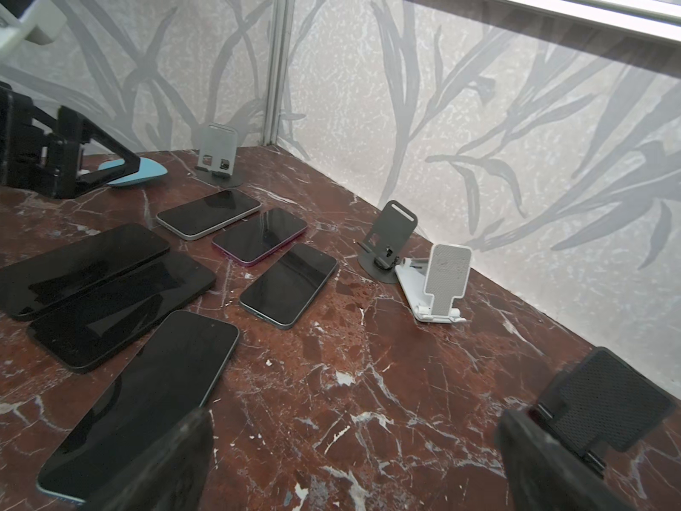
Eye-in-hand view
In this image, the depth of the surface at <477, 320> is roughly 0.43 m.
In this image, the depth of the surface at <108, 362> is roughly 0.25 m.
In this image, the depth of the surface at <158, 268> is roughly 0.34 m.
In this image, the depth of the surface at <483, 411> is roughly 0.31 m.
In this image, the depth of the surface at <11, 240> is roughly 0.32 m.
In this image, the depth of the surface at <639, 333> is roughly 0.45 m.
